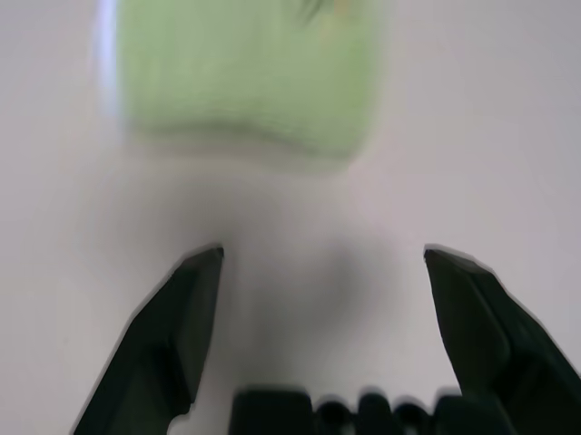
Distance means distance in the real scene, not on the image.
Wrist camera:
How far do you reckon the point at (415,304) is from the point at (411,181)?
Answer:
74 mm
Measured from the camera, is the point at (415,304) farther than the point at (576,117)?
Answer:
no
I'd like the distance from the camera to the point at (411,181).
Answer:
220 mm
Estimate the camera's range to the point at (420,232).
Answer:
214 mm
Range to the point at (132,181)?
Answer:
195 mm
